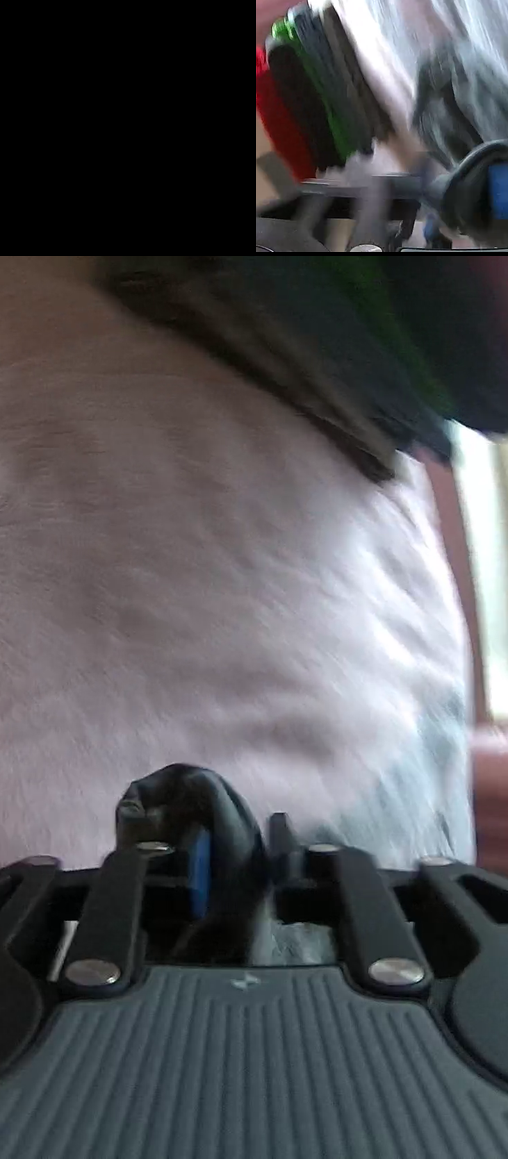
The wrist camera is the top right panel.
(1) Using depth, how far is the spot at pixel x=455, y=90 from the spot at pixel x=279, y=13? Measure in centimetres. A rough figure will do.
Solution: Around 161 centimetres.
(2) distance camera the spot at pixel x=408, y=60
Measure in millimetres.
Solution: Around 295 millimetres.
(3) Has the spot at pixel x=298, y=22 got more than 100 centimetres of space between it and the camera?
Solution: No.
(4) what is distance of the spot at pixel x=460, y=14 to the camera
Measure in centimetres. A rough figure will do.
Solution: Around 18 centimetres.
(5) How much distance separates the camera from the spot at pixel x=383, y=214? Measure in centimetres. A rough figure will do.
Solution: Around 8 centimetres.
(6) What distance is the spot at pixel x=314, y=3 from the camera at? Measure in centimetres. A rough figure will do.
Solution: Around 58 centimetres.
